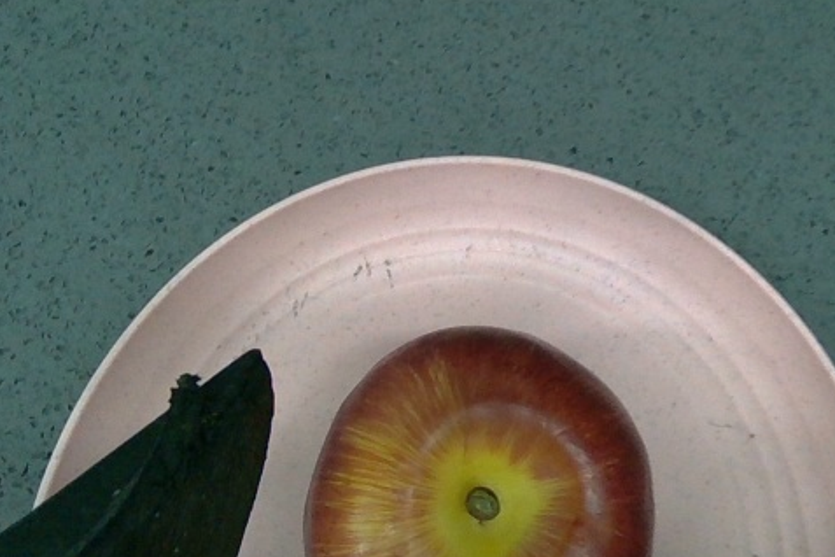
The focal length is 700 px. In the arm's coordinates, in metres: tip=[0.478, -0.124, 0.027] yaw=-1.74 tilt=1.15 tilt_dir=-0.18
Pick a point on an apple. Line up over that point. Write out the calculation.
Apple: at (480, 514)
Spot straight below the gripper: (533, 476)
Offset right in the image ≈ -0.011 m
Offset up in the image ≈ -0.007 m
Image right, in the arm's axes = (cos(yaw), sin(yaw)) = (cos(-1.74), sin(-1.74)) = (-0.168, -0.986)
Image up, in the arm's axes = (-sin(yaw), cos(yaw)) = (0.986, -0.168)
Move = offset right * image right + offset up * image up = -0.011 * (-0.168, -0.986) + (-0.007) * (0.986, -0.168) = (-0.005, 0.012) m
New position = tip + move = (0.478, -0.124) + (-0.005, 0.012) = (0.473, -0.112) m
Length of the move = sqrt((-0.005)^2 + 0.012^2) = 0.013 m
Lined up to begin with (within 0.02 m)? 0.013 < 0.02, so yes
